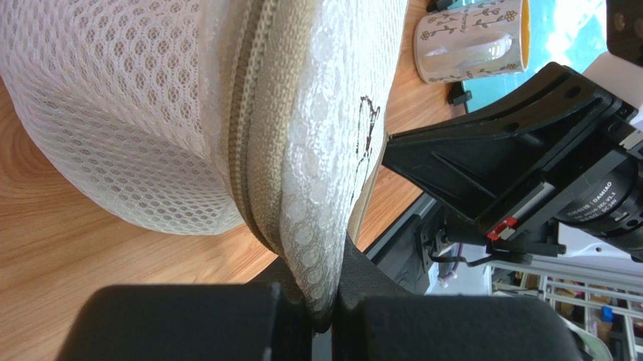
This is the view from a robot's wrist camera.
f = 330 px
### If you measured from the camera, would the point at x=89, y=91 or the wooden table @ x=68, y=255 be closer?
the point at x=89, y=91

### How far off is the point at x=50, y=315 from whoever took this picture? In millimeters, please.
around 135 millimeters

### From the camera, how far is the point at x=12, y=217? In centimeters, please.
around 12.4 centimeters

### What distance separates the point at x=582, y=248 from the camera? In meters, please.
around 0.381 meters

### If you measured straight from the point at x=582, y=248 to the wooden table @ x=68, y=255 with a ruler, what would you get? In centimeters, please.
around 48.2 centimeters

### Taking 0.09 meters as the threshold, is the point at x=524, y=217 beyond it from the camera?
yes

